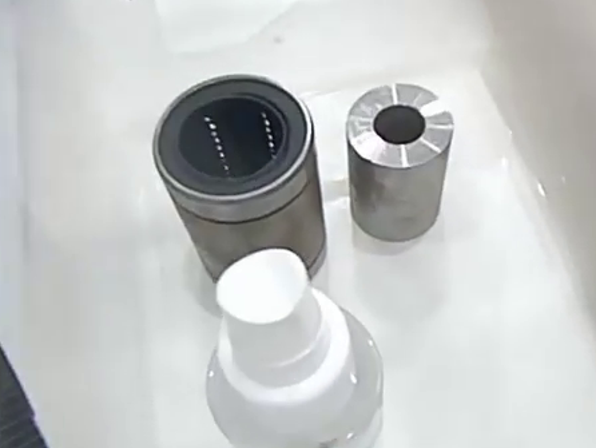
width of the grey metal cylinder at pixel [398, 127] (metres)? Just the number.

0.035

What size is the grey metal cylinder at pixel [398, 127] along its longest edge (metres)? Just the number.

0.060

